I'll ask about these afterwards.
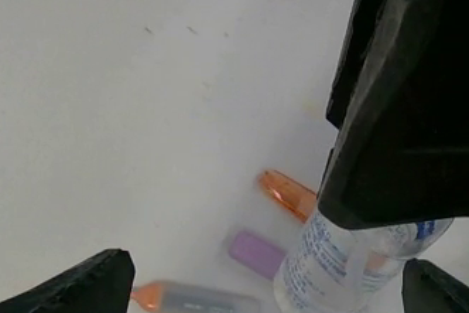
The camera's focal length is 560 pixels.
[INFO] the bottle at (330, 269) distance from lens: 17.0 centimetres
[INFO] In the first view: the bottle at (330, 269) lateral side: right
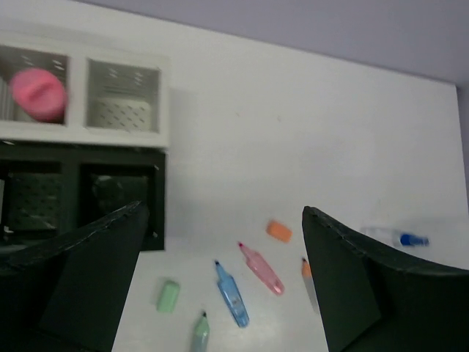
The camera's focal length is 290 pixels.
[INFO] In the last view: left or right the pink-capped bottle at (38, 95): left
